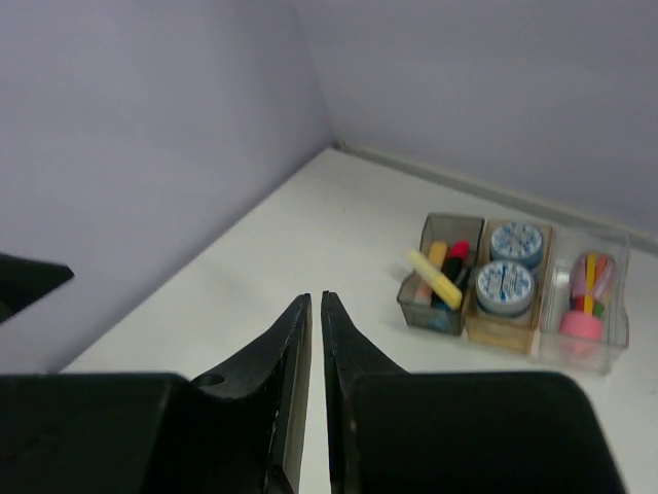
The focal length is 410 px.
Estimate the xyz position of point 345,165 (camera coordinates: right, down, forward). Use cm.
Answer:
(3.1, -17.7, 85.3)

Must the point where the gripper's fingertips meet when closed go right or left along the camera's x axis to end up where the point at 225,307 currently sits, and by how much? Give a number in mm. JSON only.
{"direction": "left", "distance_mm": 170}

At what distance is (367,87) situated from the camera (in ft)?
2.515

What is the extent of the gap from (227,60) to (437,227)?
46.7 cm

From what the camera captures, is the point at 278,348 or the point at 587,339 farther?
the point at 587,339

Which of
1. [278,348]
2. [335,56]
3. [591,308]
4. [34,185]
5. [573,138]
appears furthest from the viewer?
[335,56]

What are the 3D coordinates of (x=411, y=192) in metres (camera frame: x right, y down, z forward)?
(0.145, -0.103, 0.734)

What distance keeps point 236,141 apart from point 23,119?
0.338 metres

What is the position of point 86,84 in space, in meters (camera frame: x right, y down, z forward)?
(-0.354, -0.239, 0.582)

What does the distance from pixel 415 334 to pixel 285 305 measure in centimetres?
21.2

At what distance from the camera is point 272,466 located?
0.062 meters

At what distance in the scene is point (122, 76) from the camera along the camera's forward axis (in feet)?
1.998

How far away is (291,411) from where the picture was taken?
63mm

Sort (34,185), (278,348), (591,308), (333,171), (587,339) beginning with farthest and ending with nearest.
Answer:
(333,171), (34,185), (591,308), (587,339), (278,348)

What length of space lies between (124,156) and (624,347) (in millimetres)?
718

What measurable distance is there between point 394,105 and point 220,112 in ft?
1.046

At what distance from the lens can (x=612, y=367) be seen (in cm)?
42.5

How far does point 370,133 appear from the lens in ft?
2.800

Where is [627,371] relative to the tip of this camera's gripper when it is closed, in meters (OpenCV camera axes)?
(0.326, 0.111, 0.285)

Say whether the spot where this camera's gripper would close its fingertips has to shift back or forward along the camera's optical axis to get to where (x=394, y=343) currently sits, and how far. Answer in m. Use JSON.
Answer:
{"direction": "forward", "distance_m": 0.391}

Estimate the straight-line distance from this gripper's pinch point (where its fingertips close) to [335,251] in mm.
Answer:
539

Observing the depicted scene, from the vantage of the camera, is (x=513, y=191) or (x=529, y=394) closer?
(x=529, y=394)

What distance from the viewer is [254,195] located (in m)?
0.859

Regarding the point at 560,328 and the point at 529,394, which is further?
the point at 560,328

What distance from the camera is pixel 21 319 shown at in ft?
2.090

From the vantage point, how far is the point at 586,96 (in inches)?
19.45

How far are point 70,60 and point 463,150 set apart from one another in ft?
2.019
